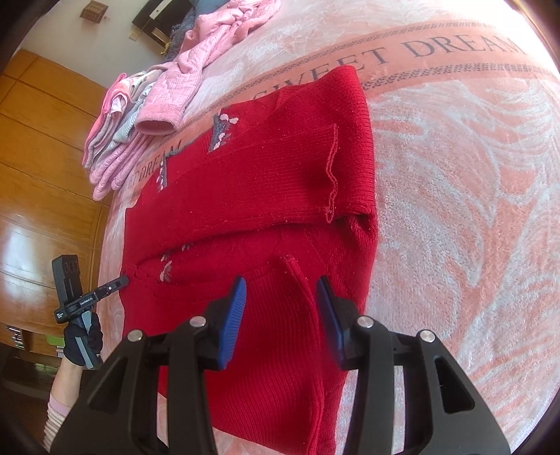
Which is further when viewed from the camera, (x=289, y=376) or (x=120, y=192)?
(x=120, y=192)

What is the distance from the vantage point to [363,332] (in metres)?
0.069

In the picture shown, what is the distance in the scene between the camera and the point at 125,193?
0.522 metres

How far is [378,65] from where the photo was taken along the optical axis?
0.163m

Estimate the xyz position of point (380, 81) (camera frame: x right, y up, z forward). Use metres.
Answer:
(0.097, 0.145, 0.156)

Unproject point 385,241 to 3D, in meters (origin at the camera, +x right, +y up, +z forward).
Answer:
(0.070, -0.008, 0.132)

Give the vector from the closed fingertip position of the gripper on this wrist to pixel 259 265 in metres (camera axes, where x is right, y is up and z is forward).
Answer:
(-0.019, 0.007, 0.045)

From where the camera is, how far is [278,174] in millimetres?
181

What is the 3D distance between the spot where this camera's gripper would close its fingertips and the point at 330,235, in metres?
0.052

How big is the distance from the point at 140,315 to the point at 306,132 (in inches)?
13.12

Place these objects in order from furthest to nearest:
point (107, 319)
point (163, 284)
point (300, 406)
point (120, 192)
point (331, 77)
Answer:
1. point (120, 192)
2. point (107, 319)
3. point (163, 284)
4. point (331, 77)
5. point (300, 406)

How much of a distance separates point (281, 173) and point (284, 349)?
141 mm

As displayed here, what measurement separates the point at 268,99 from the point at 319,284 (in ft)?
0.750

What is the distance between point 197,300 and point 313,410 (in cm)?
15.1

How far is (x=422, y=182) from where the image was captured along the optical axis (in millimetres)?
124

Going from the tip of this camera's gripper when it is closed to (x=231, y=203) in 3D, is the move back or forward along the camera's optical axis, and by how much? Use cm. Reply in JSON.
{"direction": "forward", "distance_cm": 7.0}

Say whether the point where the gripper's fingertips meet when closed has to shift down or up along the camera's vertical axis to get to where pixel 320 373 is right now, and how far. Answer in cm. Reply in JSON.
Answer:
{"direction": "down", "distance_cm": 6.3}

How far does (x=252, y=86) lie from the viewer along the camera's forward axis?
280 millimetres

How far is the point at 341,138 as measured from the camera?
153 millimetres

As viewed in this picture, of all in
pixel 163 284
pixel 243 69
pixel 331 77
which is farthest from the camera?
pixel 243 69

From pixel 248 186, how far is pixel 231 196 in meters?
0.021

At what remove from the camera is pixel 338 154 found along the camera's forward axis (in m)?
0.151

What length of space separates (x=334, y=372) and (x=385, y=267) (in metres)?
0.079

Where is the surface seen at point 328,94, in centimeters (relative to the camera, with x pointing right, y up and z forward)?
(4.2, 12.0, 16.0)

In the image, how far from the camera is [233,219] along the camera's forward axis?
0.189m

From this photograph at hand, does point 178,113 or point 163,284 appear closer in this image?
point 163,284

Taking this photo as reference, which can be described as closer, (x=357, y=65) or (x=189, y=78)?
(x=357, y=65)
